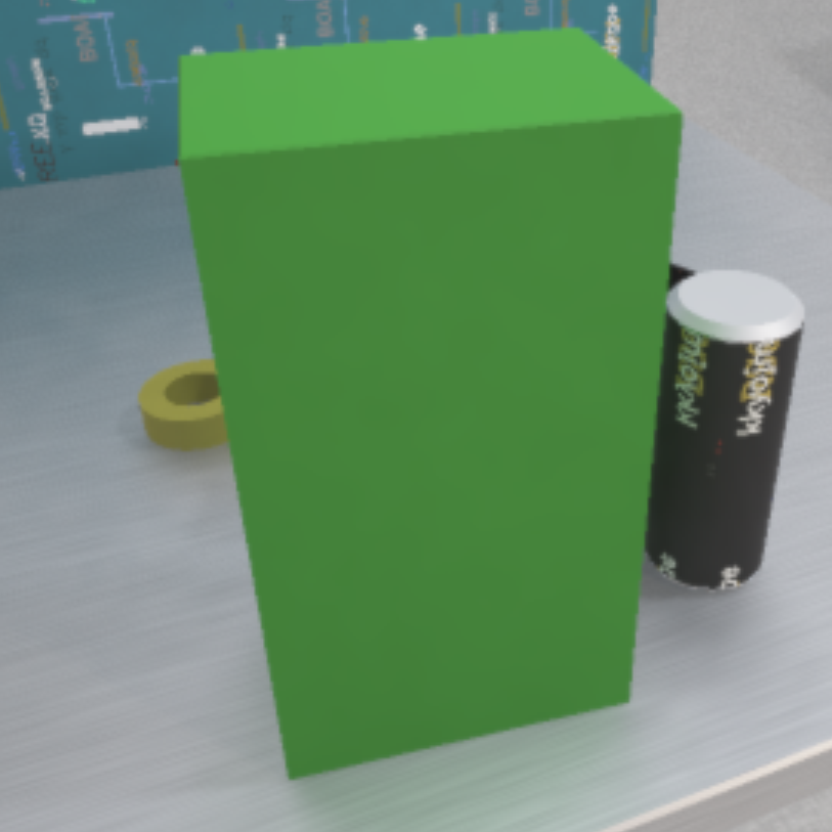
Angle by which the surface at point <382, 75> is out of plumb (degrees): 90
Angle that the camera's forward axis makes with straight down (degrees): 55
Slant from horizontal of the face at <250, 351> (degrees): 90
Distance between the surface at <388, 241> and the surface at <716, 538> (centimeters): 22
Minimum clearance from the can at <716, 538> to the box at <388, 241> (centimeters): 4
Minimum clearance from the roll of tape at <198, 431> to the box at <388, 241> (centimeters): 12
